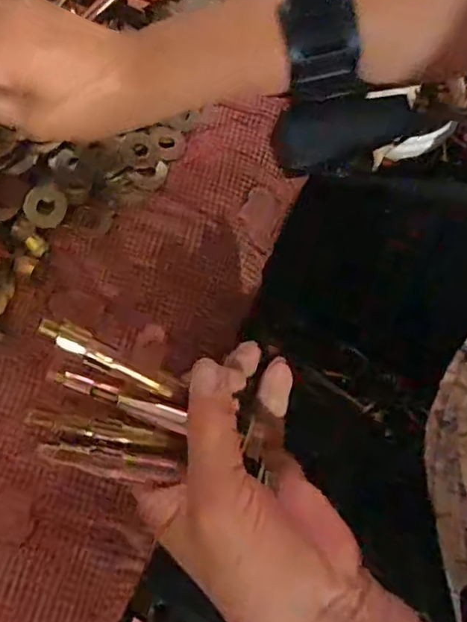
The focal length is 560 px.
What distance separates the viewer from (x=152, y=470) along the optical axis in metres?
0.268

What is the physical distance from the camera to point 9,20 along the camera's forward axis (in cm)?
22.0

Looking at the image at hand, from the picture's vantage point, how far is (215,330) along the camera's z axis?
1.074 feet

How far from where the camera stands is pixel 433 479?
1.294ft

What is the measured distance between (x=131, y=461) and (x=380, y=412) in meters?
0.271

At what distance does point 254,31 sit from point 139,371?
0.569ft

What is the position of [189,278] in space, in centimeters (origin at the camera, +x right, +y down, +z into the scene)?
(-2.7, -2.1, 32.5)

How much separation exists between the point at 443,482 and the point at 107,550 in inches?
7.96

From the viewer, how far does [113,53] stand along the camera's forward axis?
0.805 feet

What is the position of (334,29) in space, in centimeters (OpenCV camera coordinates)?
(5.0, -13.8, 25.8)

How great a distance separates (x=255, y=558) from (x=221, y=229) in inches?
6.52

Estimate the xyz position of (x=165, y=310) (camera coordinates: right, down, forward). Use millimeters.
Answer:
(-39, -3, 317)

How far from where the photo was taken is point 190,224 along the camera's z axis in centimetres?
32.6

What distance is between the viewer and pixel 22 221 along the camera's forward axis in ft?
1.019

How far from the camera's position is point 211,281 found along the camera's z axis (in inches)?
13.00

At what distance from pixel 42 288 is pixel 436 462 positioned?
26.2 cm

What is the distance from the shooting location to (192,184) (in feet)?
1.091

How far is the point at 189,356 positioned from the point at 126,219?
0.085 meters
